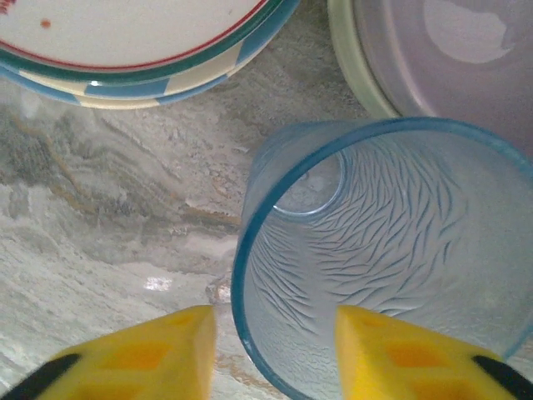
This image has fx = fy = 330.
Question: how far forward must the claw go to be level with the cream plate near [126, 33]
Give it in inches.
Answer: Still 3.7 in.

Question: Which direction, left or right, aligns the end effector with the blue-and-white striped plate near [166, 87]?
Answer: Left, judging by the image.

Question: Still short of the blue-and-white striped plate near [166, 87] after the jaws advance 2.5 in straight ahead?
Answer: yes

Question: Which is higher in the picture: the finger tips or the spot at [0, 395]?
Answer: In the picture, the finger tips appear higher than the spot at [0, 395].

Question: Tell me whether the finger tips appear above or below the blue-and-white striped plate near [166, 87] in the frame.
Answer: In the frame, the finger tips are below the blue-and-white striped plate near [166, 87].

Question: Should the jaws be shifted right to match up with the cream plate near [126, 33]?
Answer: no

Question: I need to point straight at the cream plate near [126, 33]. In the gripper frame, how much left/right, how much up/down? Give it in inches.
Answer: Move the gripper 2.6 in left and 3.0 in up.

